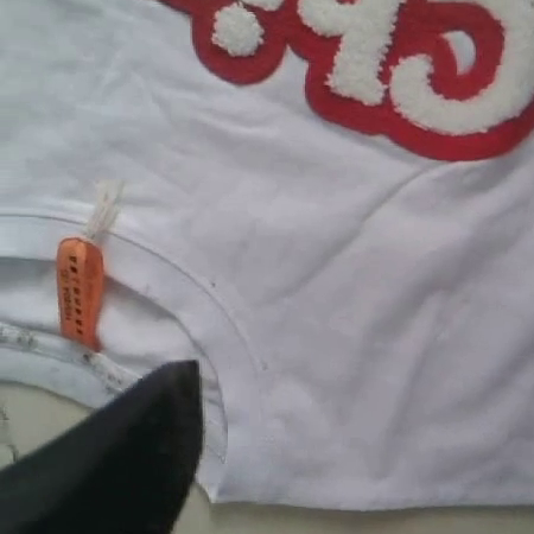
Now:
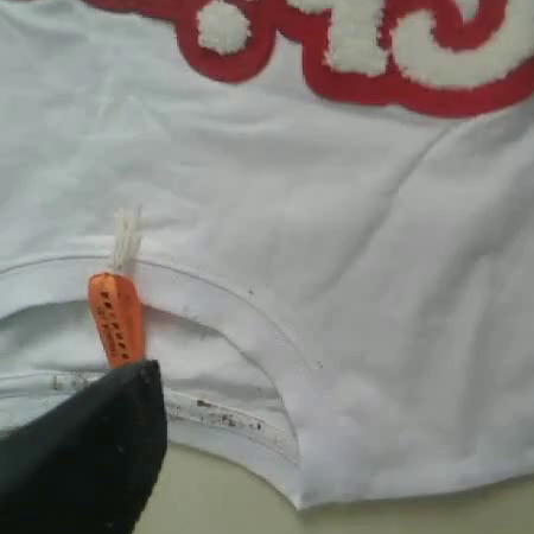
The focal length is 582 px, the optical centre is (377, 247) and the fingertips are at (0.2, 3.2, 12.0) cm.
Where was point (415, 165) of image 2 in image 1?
[391, 195]
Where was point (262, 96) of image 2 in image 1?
[263, 103]
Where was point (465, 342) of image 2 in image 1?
[404, 369]
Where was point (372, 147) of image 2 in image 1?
[355, 170]
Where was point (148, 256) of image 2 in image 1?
[122, 231]
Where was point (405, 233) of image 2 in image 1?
[369, 256]
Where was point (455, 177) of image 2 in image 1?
[424, 214]
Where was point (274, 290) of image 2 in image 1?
[236, 286]
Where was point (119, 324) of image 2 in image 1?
[80, 290]
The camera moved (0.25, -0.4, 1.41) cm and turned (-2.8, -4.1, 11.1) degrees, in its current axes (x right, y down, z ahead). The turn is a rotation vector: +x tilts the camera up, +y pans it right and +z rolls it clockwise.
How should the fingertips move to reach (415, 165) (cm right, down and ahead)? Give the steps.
In image 1: (391, 195)
Lens distortion: small
Corrected for the turn = (391, 195) rotated by (2.8, 4.1, -11.1) degrees = (420, 160)
Disparity in x = 420 − 415 = 5 px, too small to triangulate
Estimated depth ≈ 22.5 cm
Right of the camera = (x − centre x) × depth / focal length = (415 − 377) × 22.5 / 582 = 1.5 cm
Down from the camera = (y − centre y) × depth / focal length = (165 − 247) × 22.5 / 582 = -3.2 cm
From the fingertips = (right, down, depth) − fingertips = (1.5, -3.2, 22.5) − (0.2, 3.2, 12.0) = (1.3, -6.4, 10.5) cm
Is that point where the fingertips would close? no
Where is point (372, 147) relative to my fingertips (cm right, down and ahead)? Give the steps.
In image 1: (355, 170)
Lens distortion: small
Corrected for the turn = (355, 170) rotated by (2.8, 4.1, -11.1) degrees = (379, 143)
Disparity in x = 379 − 372 = 7 px, too small to triangulate
Estimated depth ≈ 22.5 cm
Right of the camera = (x − centre x) × depth / focal length = (372 − 377) × 22.5 / 582 = -0.2 cm
Down from the camera = (y − centre y) × depth / focal length = (147 − 247) × 22.5 / 582 = -3.9 cm
From the fingertips = (right, down, depth) − fingertips = (-0.2, -3.9, 22.5) − (0.2, 3.2, 12.0) = (-0.4, -7.1, 10.5) cm
Is that point where the fingertips would close? no
